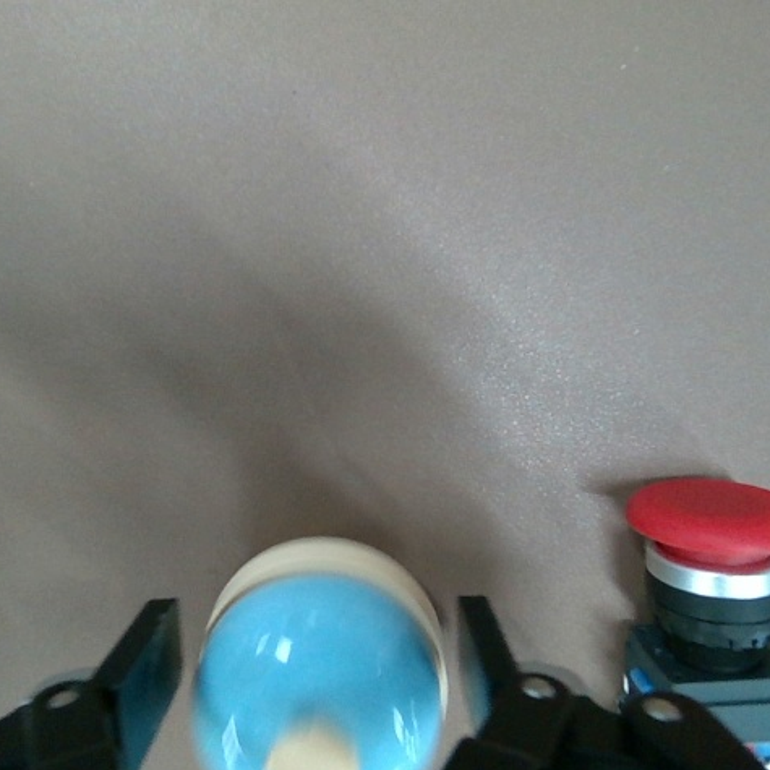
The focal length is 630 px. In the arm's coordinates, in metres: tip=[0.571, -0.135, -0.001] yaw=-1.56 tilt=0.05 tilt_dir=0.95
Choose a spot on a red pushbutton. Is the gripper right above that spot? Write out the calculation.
Red pushbutton: at (717, 522)
Spot straight below the gripper: (317, 619)
Gap right in the picture ≈ 0.090 m
Gap up in the picture ≈ 0.032 m
Picture right, in the arm's axes = (cos(yaw), sin(yaw)) = (cos(-1.56), sin(-1.56)) = (0.011, -1.000)
Picture up, in the arm's axes = (-sin(yaw), cos(yaw)) = (1.000, 0.011)
Move = gap right × picture right + gap up × picture up = 0.090 × (0.011, -1.000) + 0.032 × (1.000, 0.011) = (0.033, -0.090) m
New position = tip + move = (0.571, -0.135) + (0.033, -0.090) = (0.604, -0.225) m
Distance to move = √(0.033² + (-0.090)²) = 0.096 m
Lined up (within 0.02 m)? 0.096 ≥ 0.02, so no
